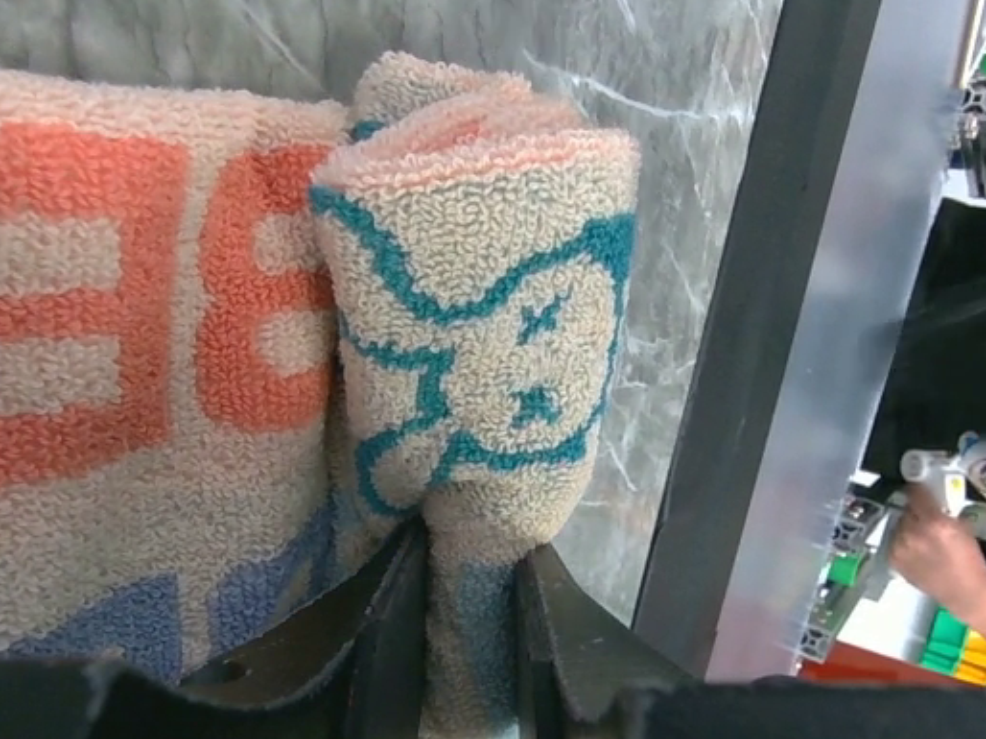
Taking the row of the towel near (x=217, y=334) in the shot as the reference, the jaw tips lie below it.
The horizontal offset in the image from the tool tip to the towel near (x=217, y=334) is 0.033m left.
